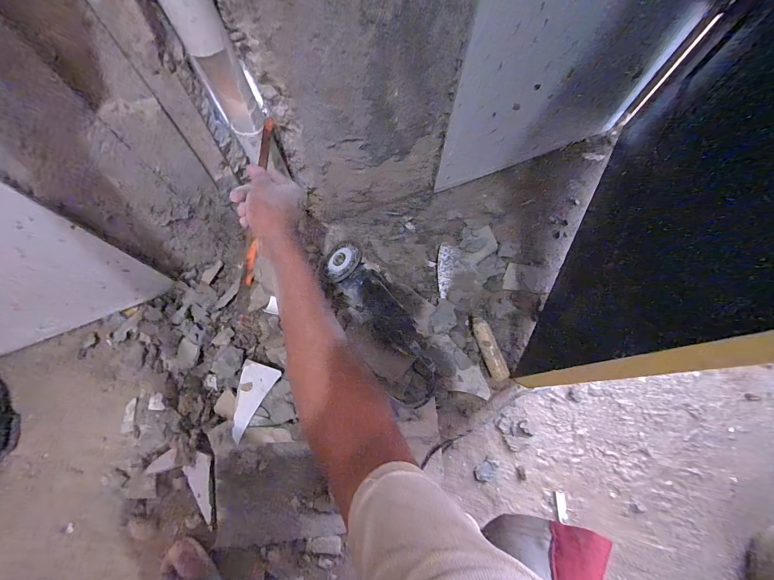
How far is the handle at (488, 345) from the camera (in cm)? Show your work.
Opposite edges: (476, 316), (502, 382)
Real span: about 14.1 cm
Span in the image = sqrt((502 - 476)^2 + (382 - 316)^2) = 71 px
Focal length: about 340 px
Distance from the camera = focal length * real span / span in the image = 340 * 14.1 / 71 = 67.5 cm
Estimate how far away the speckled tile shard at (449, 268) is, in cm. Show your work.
Opposite edges: (452, 246), (440, 298)
Real span: about 11.4 cm
Span in the image = sqrt((452 - 440)^2 + (298 - 246)^2) = 53 px
Distance from the camera = focal length * real span / span in the image = 340 * 11.4 / 53 = 73.1 cm
